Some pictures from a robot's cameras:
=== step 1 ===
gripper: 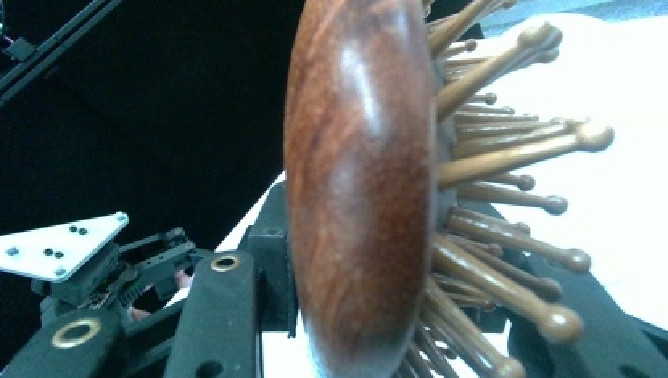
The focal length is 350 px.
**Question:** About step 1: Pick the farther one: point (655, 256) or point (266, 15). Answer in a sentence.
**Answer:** For point (655, 256) versus point (266, 15), the deeper object is point (266, 15).

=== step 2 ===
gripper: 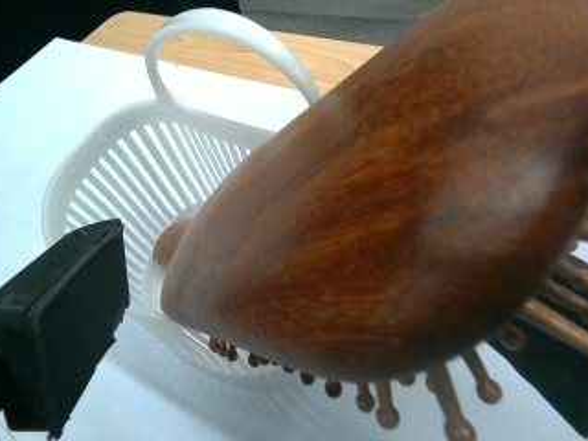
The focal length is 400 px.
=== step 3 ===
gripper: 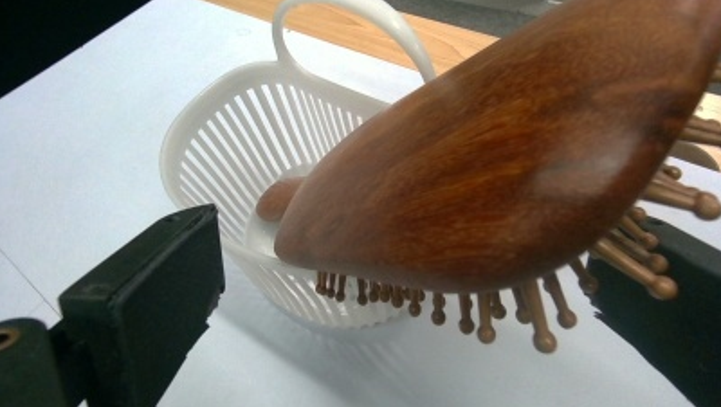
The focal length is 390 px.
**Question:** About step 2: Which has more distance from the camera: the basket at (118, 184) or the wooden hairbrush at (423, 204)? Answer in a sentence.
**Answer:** Checking the wooden hairbrush at (423, 204) against the basket at (118, 184), the farther from the camera turns out to be the basket.

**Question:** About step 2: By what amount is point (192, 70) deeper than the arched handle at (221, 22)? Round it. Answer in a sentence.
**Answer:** The distance from the camera to point (192, 70) exceeds that to the arched handle at (221, 22) by 24 centimeters.

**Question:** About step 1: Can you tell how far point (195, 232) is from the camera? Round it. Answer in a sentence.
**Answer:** Point (195, 232) lies at roughly 123 centimeters from the camera.

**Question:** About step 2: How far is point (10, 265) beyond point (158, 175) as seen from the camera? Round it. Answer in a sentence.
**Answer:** The distance from the camera to point (10, 265) minus the distance to point (158, 175) comes out to 5 centimeters.

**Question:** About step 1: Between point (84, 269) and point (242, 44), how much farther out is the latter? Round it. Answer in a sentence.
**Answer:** Point (242, 44) is more remote from the camera than point (84, 269) by 89 centimeters.

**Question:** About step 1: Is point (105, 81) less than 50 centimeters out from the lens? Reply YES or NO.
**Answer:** NO

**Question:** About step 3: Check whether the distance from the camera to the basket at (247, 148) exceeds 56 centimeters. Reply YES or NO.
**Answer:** NO

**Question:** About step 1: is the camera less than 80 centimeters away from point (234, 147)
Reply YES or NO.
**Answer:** NO

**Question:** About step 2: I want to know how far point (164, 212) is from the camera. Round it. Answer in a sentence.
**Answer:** From where the picture was taken, point (164, 212) is about 24 centimeters away.

